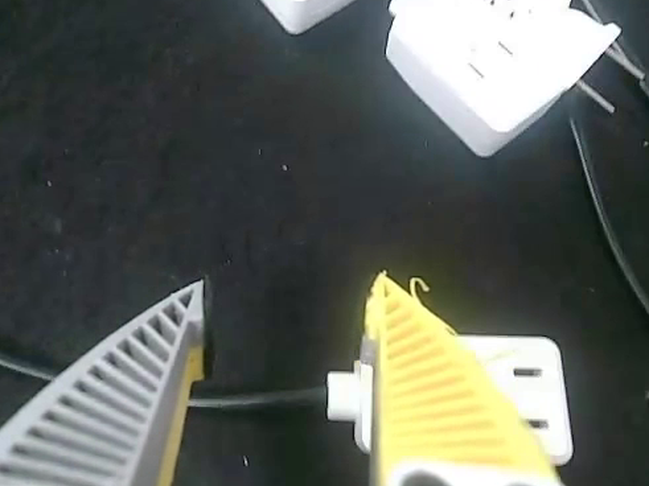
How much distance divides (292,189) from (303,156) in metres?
0.011

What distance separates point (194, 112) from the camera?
0.178 meters

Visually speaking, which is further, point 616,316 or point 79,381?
point 616,316

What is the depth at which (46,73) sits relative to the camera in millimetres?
175

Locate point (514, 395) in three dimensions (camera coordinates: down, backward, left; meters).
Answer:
(0.035, -0.144, -0.043)

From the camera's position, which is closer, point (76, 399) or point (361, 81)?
point (76, 399)

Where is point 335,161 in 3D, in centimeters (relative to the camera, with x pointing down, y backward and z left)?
(-2.4, -18.0, -0.3)

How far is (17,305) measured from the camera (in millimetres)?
154

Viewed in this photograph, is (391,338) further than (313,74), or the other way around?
(313,74)

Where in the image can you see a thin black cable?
[261, 399]

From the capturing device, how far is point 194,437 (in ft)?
0.499

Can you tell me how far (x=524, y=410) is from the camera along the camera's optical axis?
14.3 centimetres

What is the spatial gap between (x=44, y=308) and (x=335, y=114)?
101 millimetres

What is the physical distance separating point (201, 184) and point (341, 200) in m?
0.041

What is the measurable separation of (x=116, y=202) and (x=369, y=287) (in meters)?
0.075

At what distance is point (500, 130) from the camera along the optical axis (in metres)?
0.171

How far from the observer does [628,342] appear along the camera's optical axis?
6.90 inches

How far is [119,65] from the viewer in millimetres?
179
